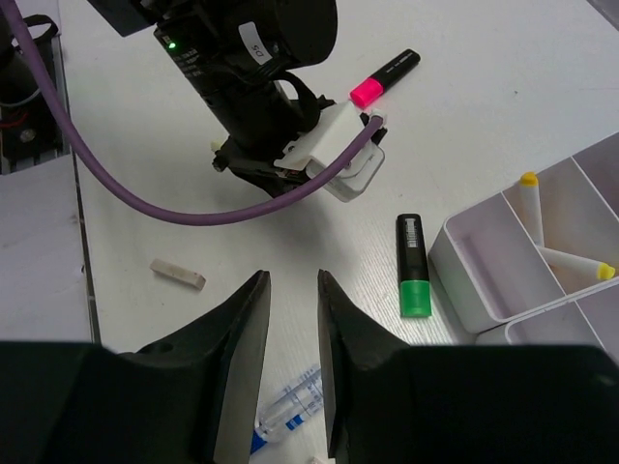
Looking at this photo, what's the depth of the point at x=409, y=178 (cm)? Leave out the unit.
41.9
Estimate the distance from the camera to the point at x=498, y=255. Report lengths in cm. Leave out the unit.
33.8
Say the depth of the point at x=143, y=39. Report lengths in cm. Leave out the unit.
54.3
How far is the point at x=315, y=248 from me, looking through this camera (cm)? Leave out the unit.
39.5
am i right that the point at x=39, y=105 is further from camera than the point at x=160, y=267
yep
What's the z-distance of the point at x=562, y=420 from the camera (cm)? Leave out the unit.
3.0
